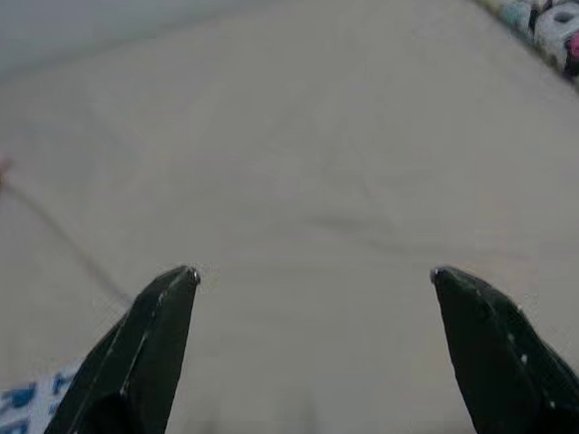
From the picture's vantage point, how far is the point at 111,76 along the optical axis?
827mm

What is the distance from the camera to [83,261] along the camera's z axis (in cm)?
53.8

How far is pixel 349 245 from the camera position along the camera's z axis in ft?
1.538

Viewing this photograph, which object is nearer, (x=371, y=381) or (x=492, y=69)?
(x=371, y=381)

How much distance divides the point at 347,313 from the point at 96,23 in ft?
2.730

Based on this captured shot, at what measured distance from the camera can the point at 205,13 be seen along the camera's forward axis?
89.9cm

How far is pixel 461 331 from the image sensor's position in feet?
0.312

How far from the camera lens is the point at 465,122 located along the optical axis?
21.68 inches

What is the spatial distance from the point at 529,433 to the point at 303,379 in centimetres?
34.2

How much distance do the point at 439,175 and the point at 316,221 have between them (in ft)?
0.536

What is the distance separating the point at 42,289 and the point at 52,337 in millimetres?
83

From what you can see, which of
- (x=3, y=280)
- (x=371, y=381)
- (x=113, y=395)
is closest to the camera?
(x=113, y=395)

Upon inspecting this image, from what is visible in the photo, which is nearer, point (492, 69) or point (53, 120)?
point (492, 69)

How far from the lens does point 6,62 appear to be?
886 mm

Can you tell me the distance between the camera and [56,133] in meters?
0.755

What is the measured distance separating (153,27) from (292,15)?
0.315m

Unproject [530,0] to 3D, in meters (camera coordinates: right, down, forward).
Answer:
(0.363, -0.327, 0.611)

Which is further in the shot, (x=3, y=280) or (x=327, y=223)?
(x=3, y=280)

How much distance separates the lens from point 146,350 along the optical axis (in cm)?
7.5

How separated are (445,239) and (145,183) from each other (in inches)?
16.61

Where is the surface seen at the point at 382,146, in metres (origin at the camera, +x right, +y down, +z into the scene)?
(0.126, -0.095, 0.554)

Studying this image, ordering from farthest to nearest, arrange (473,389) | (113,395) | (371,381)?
(371,381)
(473,389)
(113,395)

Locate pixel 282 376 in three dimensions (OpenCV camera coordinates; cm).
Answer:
(-0.7, 15.4, 39.3)
